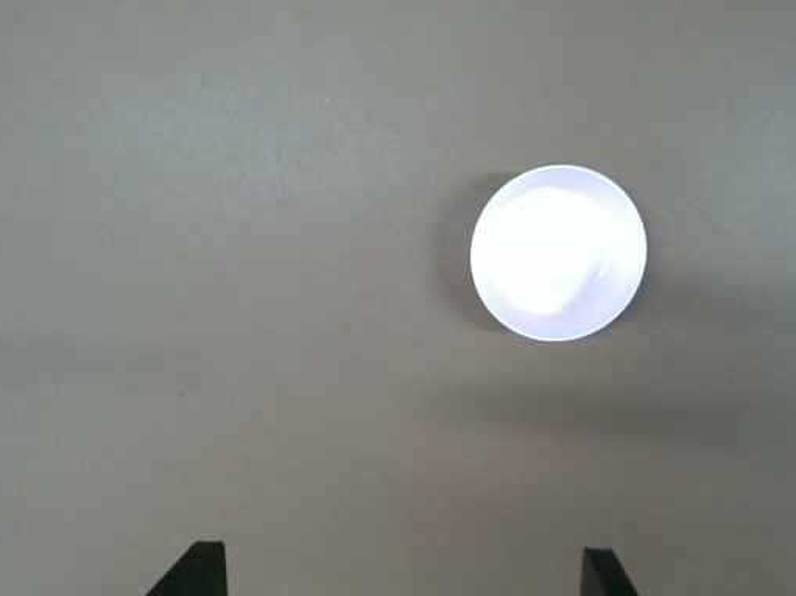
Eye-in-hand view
For a two-finger grasp, how wide is the white bowl? -> Approximately 12.2cm.
distance camera the white bowl -> 44.1cm from the camera.
